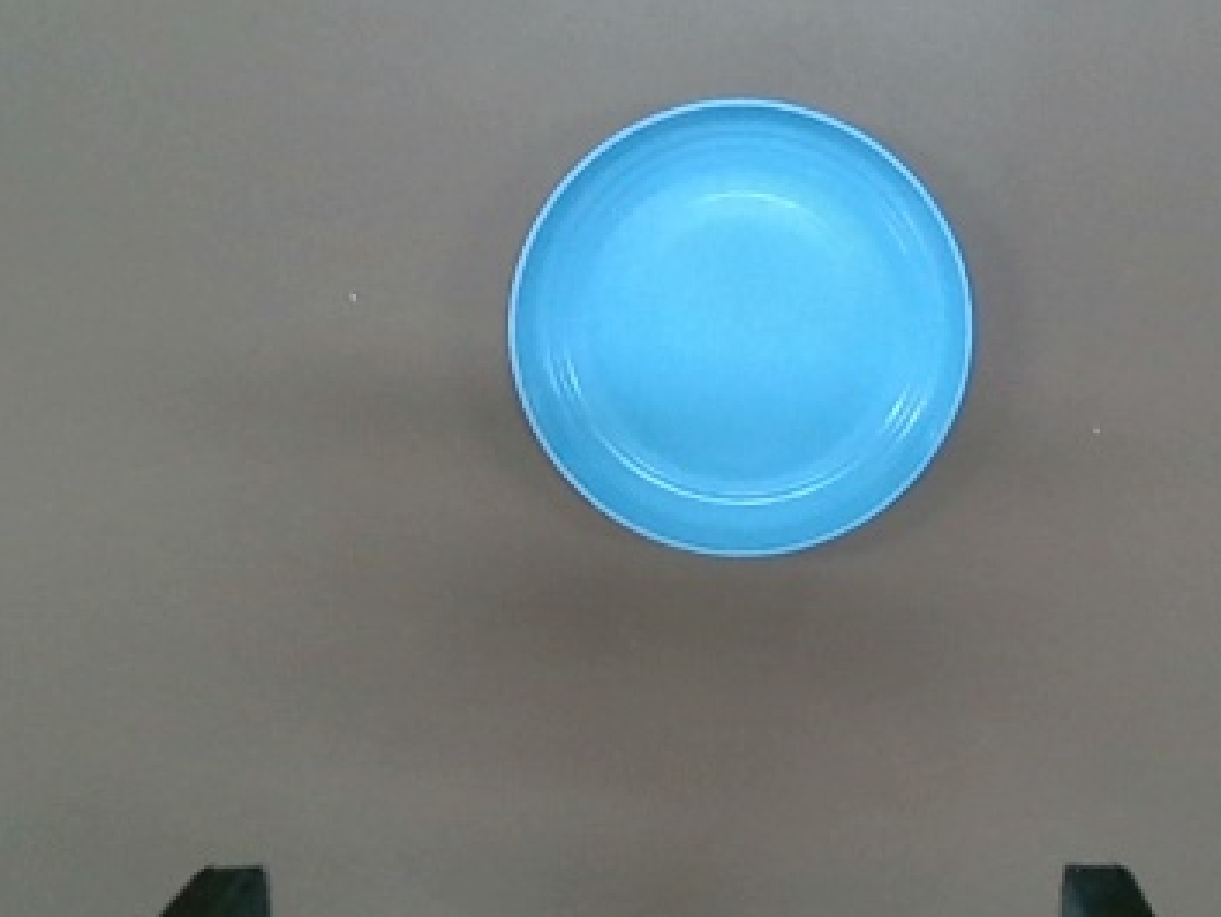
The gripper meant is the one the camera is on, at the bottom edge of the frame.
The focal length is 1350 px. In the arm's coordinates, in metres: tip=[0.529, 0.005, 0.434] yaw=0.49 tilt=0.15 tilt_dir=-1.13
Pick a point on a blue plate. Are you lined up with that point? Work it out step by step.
Blue plate: at (738, 285)
Spot straight below the gripper: (736, 298)
Error right in the picture ≈ 0.001 m
Error up in the picture ≈ 0.005 m
Picture right, in the arm's axes = (cos(yaw), sin(yaw)) = (cos(0.49), sin(0.49)) = (0.882, 0.471)
Picture up, in the arm's axes = (-sin(yaw), cos(yaw)) = (-0.471, 0.882)
Move = error right * picture right + error up * picture up = 0.001 * (0.882, 0.471) + 0.005 * (-0.471, 0.882) = (-0.001, 0.005) m
Goal = tip + move = (0.529, 0.005) + (-0.001, 0.005) = (0.528, 0.010) m
Distance to move = sqrt((-0.001)^2 + 0.005^2) = 0.005 m
Lined up (within 0.02 m)? 0.005 < 0.02, so yes
